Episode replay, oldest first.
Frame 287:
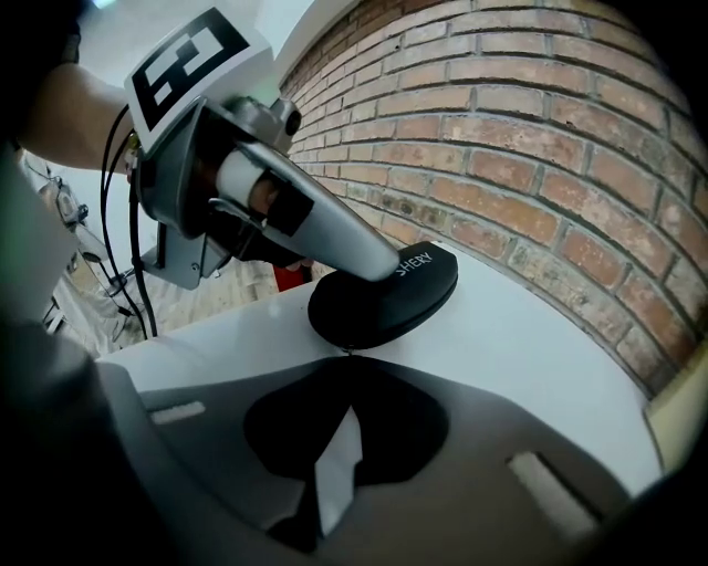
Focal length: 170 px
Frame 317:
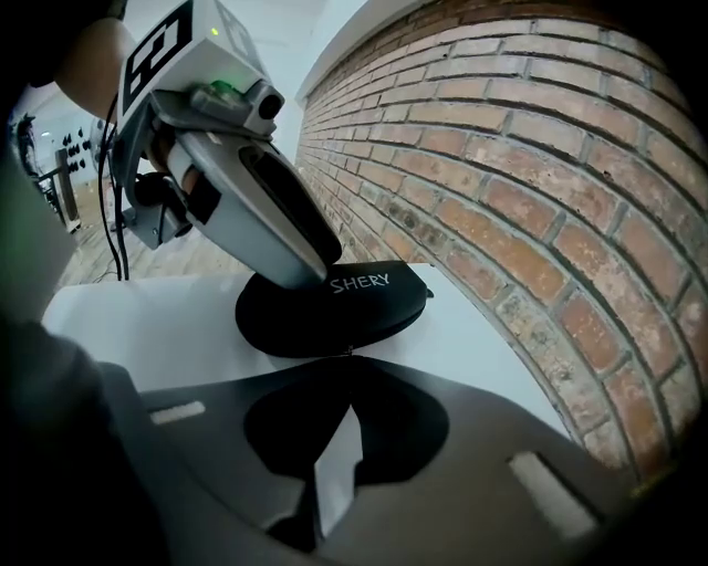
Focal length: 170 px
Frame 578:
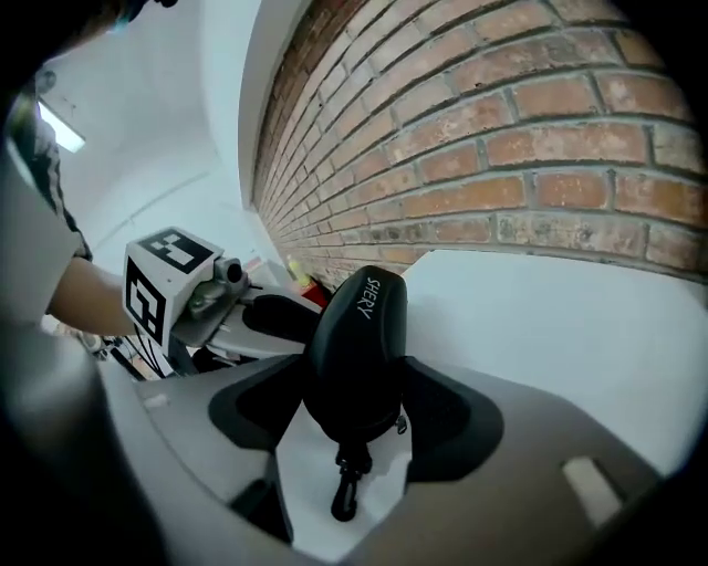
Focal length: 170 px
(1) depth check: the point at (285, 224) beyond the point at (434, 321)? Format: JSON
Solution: {"result": true}
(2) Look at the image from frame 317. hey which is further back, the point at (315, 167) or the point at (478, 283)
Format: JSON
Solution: {"result": "point at (315, 167)"}
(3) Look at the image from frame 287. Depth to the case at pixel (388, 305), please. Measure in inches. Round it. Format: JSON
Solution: {"result_in": 4}
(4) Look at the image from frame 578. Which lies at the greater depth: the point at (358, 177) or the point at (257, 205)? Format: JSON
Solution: {"result": "point at (257, 205)"}
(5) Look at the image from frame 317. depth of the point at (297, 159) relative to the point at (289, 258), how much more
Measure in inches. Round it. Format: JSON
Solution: {"result_in": 61}
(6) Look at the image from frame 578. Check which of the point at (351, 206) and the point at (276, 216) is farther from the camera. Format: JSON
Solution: {"result": "point at (276, 216)"}
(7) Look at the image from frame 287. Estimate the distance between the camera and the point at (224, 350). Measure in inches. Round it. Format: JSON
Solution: {"result_in": 4}
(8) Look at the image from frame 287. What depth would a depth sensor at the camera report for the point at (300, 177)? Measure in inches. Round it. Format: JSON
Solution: {"result_in": 2}
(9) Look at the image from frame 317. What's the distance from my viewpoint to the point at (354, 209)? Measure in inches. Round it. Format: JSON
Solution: {"result_in": 22}
